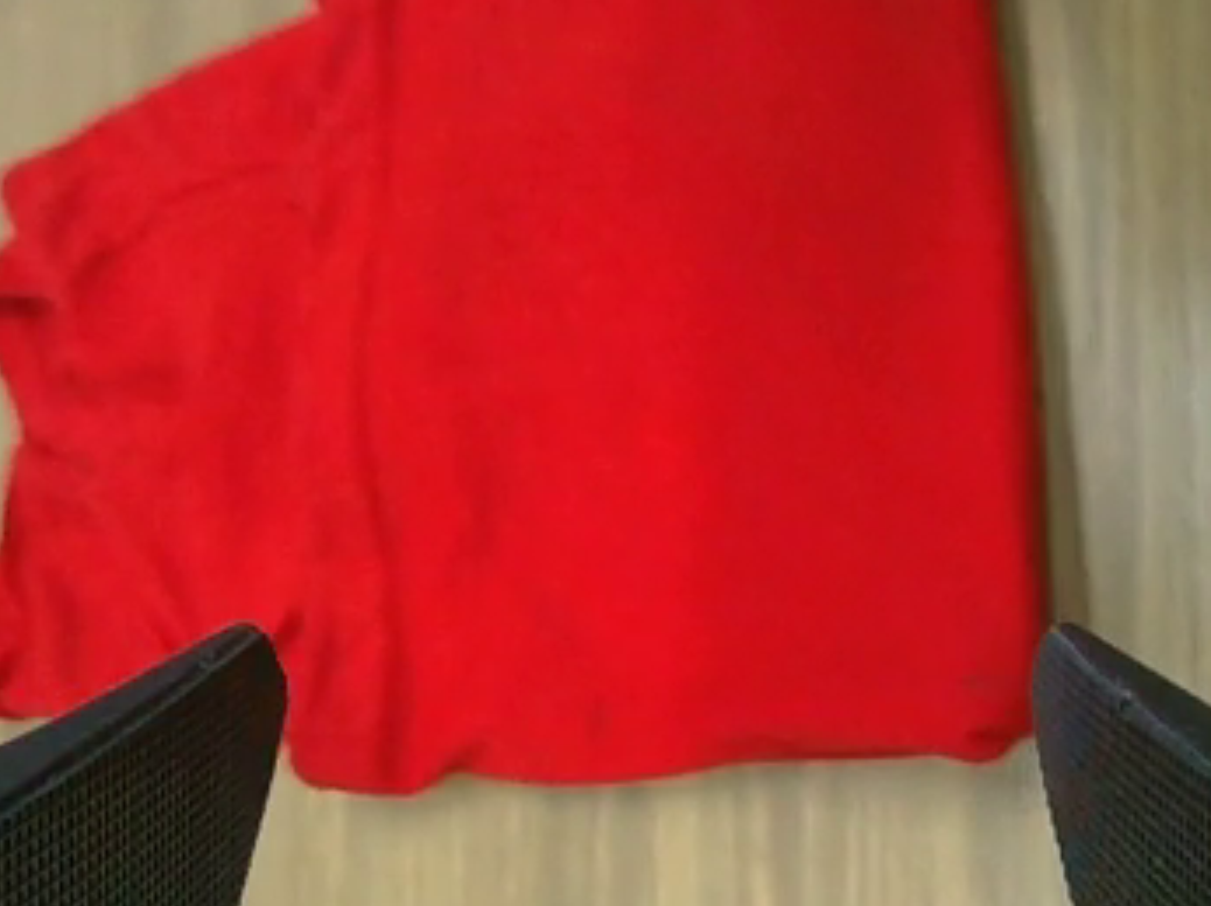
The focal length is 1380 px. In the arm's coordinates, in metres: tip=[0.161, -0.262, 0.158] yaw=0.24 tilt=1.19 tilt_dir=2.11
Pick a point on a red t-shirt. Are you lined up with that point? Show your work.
Red t-shirt: at (530, 341)
Where the gripper would land if lowered straight down: (1123, 708)
Offset right in the image ≈ -0.136 m
Offset up in the image ≈ 0.095 m
Image right, in the arm's axes = (cos(yaw), sin(yaw)) = (cos(0.24), sin(0.24)) = (0.971, 0.238)
Image up, in the arm's axes = (-sin(yaw), cos(yaw)) = (-0.238, 0.971)
Move = offset right × image right + offset up × image up = -0.136 × (0.971, 0.238) + 0.095 × (-0.238, 0.971) = (-0.155, 0.060) m
New position = tip + move = (0.161, -0.262) + (-0.155, 0.060) = (0.006, -0.202) m
Distance to move = √((-0.155)² + 0.060²) = 0.166 m
Lined up (within 0.02 m)? 0.166 ≥ 0.02, so no
